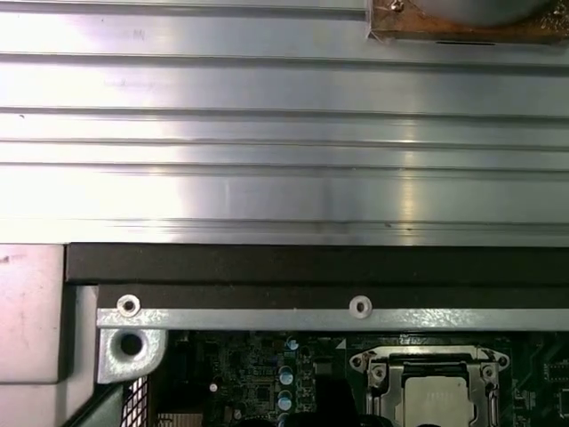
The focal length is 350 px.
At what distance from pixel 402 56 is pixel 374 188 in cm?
10.2

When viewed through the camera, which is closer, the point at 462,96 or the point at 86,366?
the point at 86,366

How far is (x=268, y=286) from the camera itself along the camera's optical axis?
3.05 inches

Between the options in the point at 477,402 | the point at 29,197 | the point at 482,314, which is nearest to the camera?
the point at 482,314

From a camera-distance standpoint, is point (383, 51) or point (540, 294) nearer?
point (540, 294)

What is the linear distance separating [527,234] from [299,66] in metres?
0.21

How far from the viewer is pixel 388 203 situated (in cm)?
26.3

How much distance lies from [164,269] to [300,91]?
0.21m

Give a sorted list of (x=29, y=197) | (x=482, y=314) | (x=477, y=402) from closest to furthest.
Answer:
(x=482, y=314), (x=477, y=402), (x=29, y=197)

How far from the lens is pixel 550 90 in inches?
10.59

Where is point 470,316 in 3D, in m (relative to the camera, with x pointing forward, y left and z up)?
(0.073, -0.039, -0.021)

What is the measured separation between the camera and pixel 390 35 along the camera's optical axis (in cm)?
25.8

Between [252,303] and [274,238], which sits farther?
[274,238]

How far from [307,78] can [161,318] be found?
22.6 centimetres

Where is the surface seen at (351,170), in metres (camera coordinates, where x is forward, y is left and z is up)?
(0.262, -0.050, 0.035)

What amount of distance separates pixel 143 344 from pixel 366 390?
0.18 metres

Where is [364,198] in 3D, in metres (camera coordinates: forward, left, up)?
(0.262, -0.060, 0.014)

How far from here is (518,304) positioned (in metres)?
0.07

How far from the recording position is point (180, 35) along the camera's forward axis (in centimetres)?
25.7

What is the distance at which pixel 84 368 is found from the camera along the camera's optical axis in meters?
0.08

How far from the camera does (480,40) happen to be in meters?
0.26

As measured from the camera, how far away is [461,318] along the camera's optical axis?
0.241 feet

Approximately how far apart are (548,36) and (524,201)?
0.405ft
